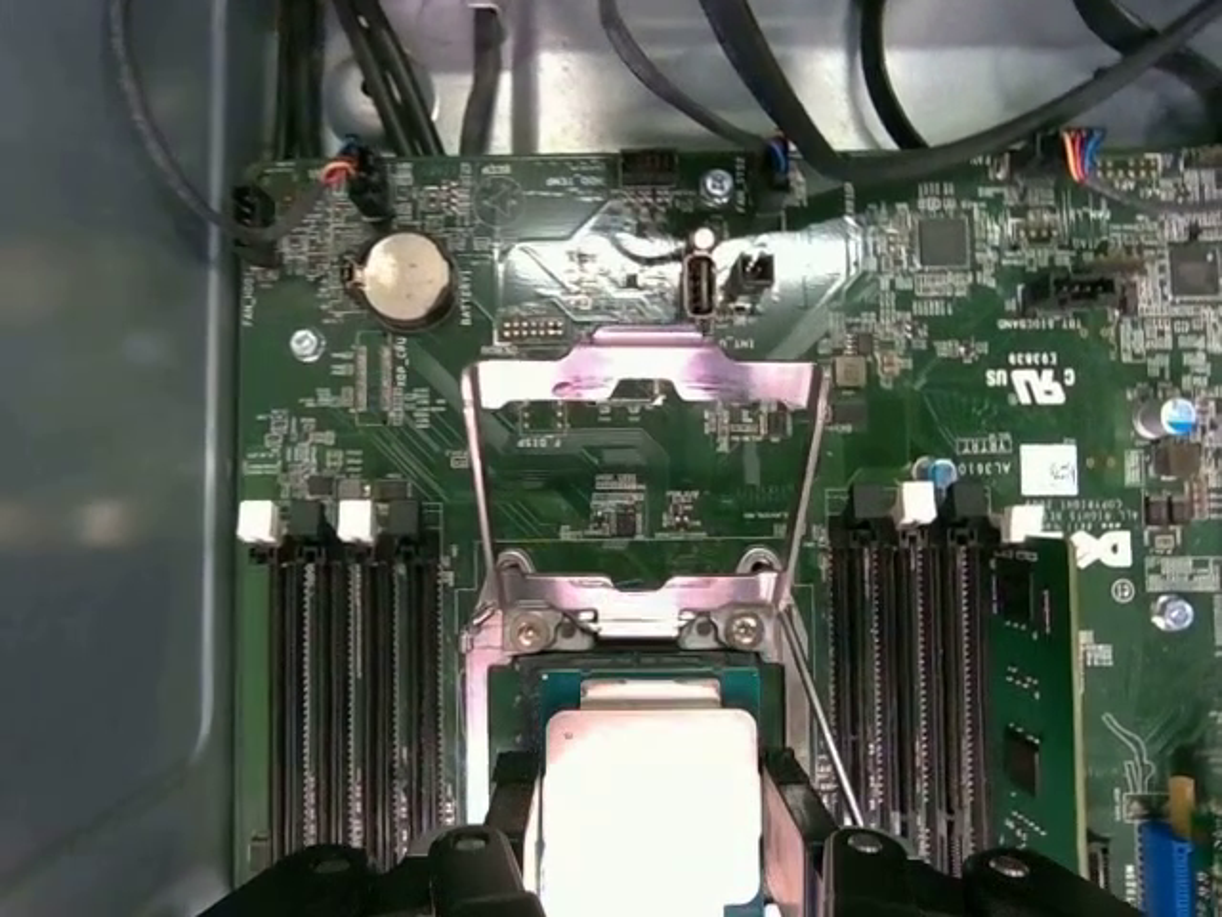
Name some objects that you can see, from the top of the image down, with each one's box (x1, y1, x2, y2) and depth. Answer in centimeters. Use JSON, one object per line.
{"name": "black cable", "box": [701, 0, 1222, 183], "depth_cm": 15.9}
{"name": "black cable", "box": [600, 0, 762, 149], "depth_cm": 12.6}
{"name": "black cable", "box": [857, 0, 928, 149], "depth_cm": 18.0}
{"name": "black cable", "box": [353, 0, 445, 157], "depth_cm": 18.7}
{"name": "black cable", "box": [334, 0, 414, 157], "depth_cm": 18.6}
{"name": "black cable", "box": [460, 6, 504, 155], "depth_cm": 19.0}
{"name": "green motherboard", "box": [235, 151, 1222, 913], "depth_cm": 15.6}
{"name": "metal CPU socket bracket", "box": [462, 327, 829, 816], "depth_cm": 16.5}
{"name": "black memory slot", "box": [829, 520, 869, 793], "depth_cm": 16.7}
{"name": "black memory slot", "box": [909, 535, 959, 871], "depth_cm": 16.5}
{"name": "black memory slot", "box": [871, 543, 915, 833], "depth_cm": 16.6}
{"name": "black memory slot", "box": [309, 544, 349, 842], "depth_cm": 16.8}
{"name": "black memory slot", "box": [269, 544, 311, 862], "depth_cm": 16.6}
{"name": "black memory slot", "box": [957, 546, 993, 856], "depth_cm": 16.4}
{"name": "black memory slot", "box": [359, 556, 397, 869], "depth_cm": 16.8}
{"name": "black memory slot", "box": [397, 558, 441, 837], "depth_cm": 16.8}
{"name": "blue connector", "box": [1138, 821, 1195, 917], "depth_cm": 15.9}

